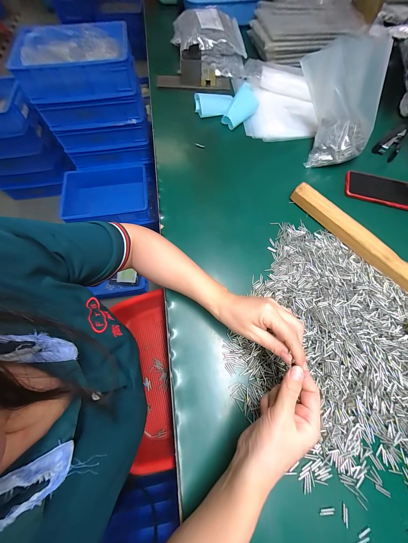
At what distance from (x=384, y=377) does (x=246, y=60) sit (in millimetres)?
854

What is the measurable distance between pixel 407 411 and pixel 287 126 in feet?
2.123

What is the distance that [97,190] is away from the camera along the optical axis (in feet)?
3.765

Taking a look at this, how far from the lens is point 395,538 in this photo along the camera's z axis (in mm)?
247

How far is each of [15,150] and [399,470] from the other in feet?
5.690

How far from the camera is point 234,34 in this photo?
633 mm

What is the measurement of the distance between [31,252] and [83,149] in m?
1.042

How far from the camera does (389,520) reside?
0.252 m

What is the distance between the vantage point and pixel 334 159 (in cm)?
46.7

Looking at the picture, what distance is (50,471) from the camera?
146 millimetres

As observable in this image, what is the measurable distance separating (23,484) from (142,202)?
1.237 metres

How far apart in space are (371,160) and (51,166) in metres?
1.515

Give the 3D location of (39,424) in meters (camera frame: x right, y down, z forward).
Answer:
(-0.137, 0.129, 0.172)

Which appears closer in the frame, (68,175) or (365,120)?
(365,120)

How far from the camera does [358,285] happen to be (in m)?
0.357

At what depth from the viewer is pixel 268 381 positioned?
1.003 ft

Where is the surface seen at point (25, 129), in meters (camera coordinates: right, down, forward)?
(-0.899, -0.716, 1.036)

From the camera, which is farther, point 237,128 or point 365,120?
point 237,128

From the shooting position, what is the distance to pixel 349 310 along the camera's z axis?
347mm

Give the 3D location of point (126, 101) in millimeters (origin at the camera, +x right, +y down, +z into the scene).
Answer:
(-314, -693, 836)

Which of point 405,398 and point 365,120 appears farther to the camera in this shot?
point 365,120

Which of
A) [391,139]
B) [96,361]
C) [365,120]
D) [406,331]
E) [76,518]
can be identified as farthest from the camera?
[391,139]

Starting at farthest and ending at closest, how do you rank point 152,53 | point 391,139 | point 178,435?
point 152,53, point 391,139, point 178,435
